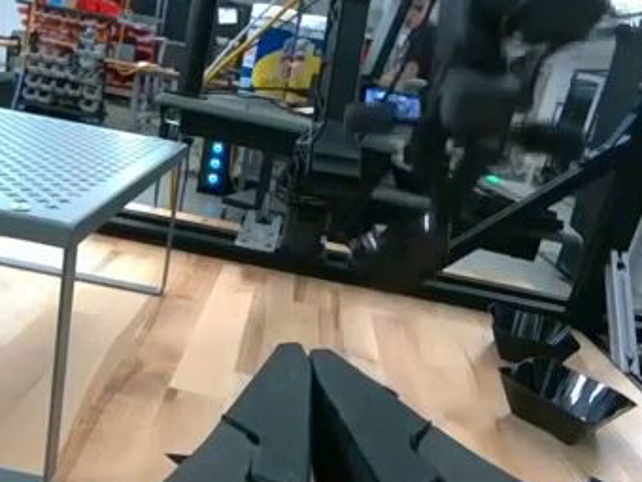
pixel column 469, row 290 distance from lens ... 0.70m
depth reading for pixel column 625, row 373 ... 0.61m
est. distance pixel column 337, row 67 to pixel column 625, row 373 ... 0.42m
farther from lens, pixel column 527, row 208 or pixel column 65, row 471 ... Pixel column 527, row 208
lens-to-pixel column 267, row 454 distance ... 0.07m
